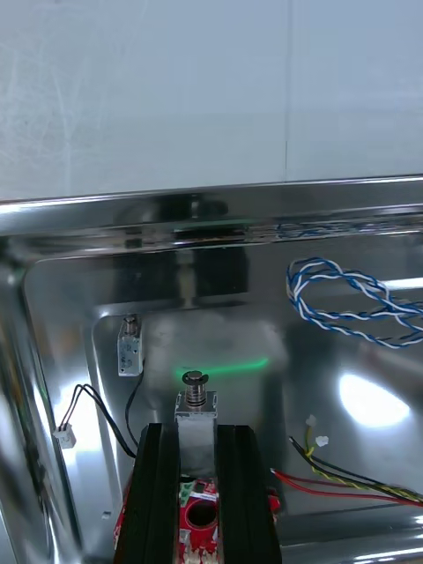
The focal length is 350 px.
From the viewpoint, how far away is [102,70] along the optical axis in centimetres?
13.7

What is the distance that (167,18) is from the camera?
0.133 meters

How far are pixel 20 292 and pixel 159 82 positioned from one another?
110mm

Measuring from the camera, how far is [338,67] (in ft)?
0.467

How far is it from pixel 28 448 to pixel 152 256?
117 mm

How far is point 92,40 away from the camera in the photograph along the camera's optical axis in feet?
0.439

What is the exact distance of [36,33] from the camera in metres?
0.132

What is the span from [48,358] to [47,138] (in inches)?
4.03

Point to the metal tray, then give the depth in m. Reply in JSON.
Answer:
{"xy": [212, 208], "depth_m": 0.125}

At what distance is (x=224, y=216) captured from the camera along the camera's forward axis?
126 millimetres

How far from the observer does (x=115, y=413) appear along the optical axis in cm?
18.2

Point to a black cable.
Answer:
(99, 404)

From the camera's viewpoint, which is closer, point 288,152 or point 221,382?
point 288,152

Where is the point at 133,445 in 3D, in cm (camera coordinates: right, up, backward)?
(-3.8, -9.4, -18.8)

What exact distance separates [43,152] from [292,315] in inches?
5.34

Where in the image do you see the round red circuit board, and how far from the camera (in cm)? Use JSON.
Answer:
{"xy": [200, 523], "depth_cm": 19.9}

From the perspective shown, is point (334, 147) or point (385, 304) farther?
point (385, 304)

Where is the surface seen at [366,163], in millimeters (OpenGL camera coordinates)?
(73, 49, -154)

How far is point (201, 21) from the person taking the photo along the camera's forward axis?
134 mm

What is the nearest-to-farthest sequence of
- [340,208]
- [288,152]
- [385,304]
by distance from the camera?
[340,208], [288,152], [385,304]
